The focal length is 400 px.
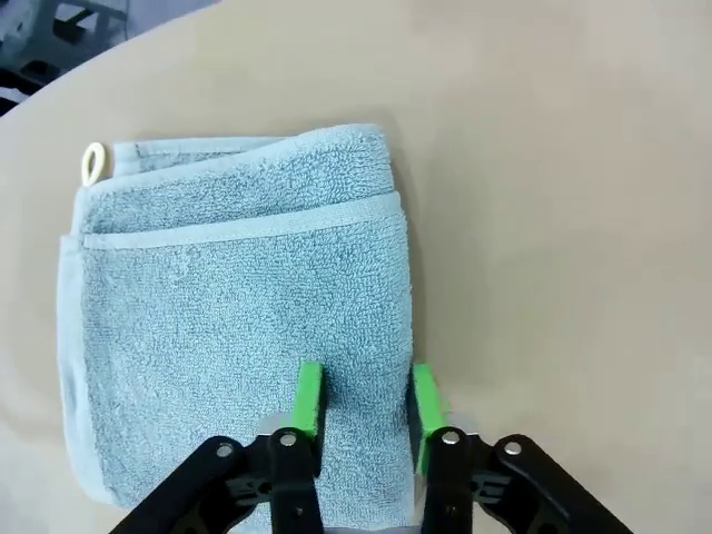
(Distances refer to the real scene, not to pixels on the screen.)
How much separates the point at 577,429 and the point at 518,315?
0.06 metres

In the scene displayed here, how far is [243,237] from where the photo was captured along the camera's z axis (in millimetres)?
163

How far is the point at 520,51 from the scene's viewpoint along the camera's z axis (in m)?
0.14

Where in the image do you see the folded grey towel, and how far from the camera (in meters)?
[233,300], 0.168 meters

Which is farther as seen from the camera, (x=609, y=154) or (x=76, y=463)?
(x=76, y=463)

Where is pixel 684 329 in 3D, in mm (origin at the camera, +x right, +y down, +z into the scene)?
(148, 25, 138)

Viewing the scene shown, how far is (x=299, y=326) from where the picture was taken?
152 millimetres

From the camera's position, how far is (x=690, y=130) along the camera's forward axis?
12.7 centimetres

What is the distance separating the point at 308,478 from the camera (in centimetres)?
8.6

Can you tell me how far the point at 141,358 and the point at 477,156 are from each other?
0.18 meters

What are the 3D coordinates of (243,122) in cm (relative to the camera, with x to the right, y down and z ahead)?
(-5.3, -7.1, 17.4)

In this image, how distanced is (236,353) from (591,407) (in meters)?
0.16

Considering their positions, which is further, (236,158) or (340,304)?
(236,158)

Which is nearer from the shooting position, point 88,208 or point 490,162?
point 490,162

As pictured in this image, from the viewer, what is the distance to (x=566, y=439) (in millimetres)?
156

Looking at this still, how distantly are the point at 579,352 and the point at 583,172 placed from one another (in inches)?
2.94

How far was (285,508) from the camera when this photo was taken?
0.251 feet

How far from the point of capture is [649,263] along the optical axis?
0.459 feet
